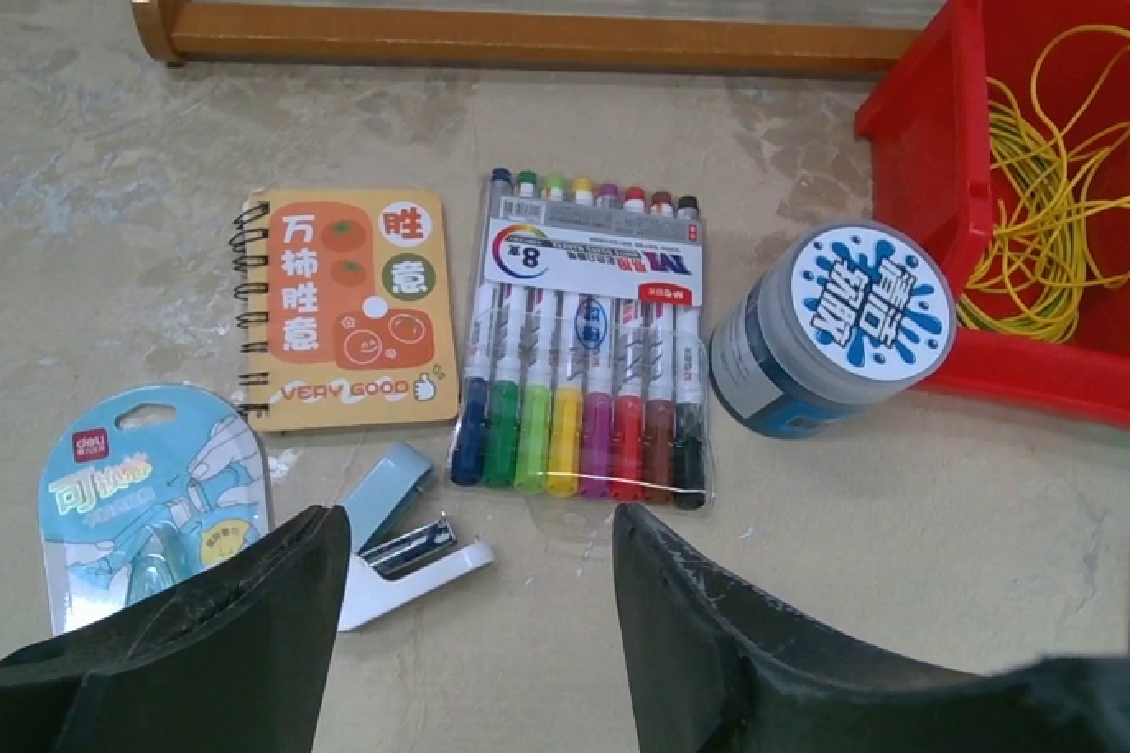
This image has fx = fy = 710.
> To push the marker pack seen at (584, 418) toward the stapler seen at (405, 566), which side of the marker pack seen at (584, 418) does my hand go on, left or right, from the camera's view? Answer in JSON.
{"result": "right"}
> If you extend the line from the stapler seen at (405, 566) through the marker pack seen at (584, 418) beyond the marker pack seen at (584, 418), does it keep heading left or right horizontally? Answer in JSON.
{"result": "right"}
